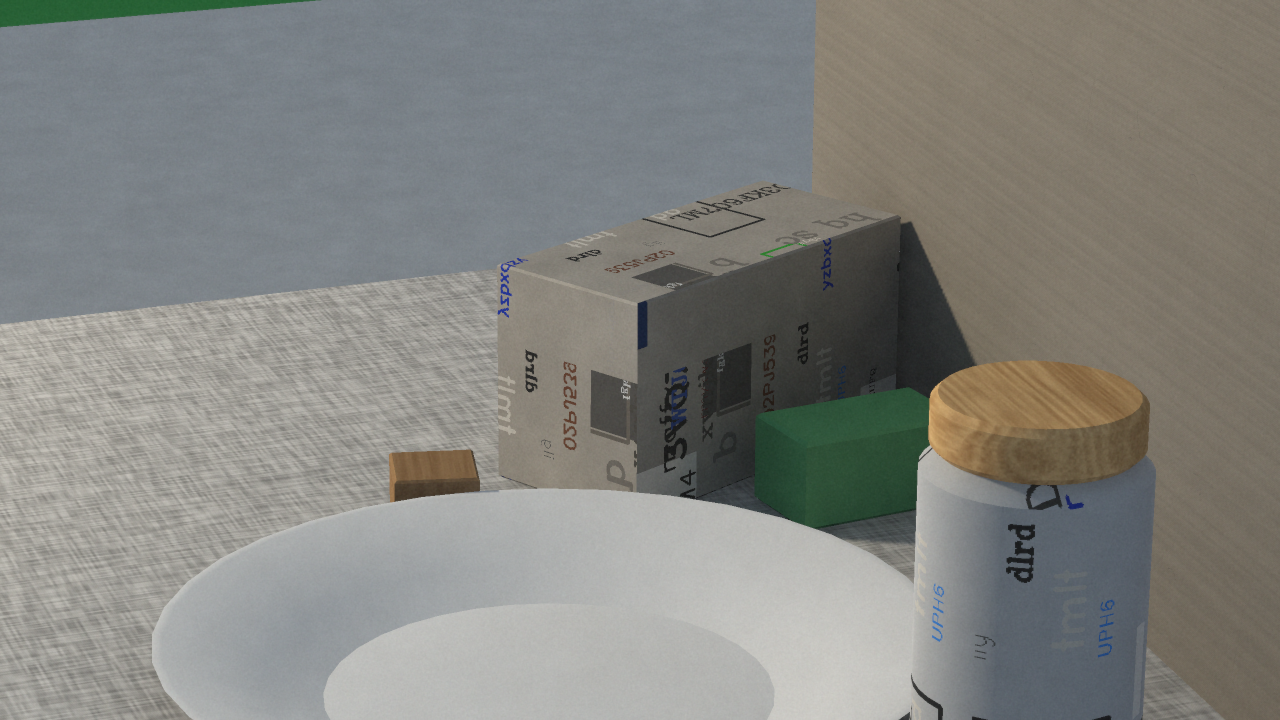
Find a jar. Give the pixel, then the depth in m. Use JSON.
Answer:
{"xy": [1033, 546], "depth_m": 0.933}

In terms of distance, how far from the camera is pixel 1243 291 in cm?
102.0

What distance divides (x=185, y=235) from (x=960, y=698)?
3678mm

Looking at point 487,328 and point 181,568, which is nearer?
point 181,568

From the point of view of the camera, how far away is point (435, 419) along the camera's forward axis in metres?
1.288

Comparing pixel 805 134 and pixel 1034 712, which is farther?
pixel 805 134

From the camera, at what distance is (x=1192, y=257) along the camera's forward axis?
1.050m

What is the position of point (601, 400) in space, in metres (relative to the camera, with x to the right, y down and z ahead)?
(-0.012, 0.013, 1.194)

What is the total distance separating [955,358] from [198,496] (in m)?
0.256

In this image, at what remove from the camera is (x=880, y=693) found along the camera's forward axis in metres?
1.031

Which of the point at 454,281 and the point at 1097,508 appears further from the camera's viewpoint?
the point at 454,281

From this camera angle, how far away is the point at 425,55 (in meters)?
5.413

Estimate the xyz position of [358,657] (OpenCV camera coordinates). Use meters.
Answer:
(-0.083, 0.087, 1.084)

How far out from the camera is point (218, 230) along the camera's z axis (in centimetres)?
458.9

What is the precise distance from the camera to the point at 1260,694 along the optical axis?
3.387 feet

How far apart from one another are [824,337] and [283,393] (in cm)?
20.0

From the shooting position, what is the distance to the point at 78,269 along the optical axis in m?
4.436

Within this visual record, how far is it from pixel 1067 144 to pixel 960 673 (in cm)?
23.4
